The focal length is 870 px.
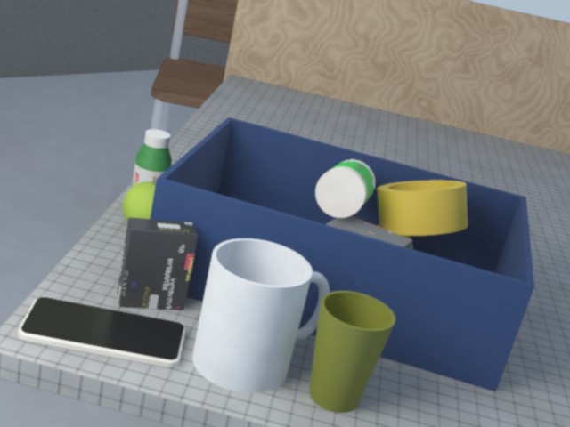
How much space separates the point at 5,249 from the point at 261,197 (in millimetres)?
1428

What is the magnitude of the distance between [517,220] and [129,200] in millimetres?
453

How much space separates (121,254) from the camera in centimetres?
96.4

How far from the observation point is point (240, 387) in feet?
2.535

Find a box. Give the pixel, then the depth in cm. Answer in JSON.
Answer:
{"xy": [156, 263], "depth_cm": 85.0}

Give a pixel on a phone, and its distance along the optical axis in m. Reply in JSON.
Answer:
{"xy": [103, 332], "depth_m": 0.800}

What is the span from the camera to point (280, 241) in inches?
33.97

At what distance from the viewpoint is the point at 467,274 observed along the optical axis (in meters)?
0.831

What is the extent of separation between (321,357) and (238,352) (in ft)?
0.239

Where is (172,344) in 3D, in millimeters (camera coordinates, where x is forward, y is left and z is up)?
(806, 105, -122)

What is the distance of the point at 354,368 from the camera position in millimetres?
754

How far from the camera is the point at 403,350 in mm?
874

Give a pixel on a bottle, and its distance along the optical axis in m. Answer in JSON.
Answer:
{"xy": [345, 189], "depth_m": 0.936}

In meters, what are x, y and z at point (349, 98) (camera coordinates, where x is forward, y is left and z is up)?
(1.764, -0.130, 0.233)

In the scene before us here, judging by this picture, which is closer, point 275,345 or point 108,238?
point 275,345

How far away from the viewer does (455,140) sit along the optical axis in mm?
1664

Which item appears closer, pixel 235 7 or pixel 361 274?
pixel 361 274

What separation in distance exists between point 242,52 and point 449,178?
80.3cm

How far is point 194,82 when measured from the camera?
255.6 centimetres
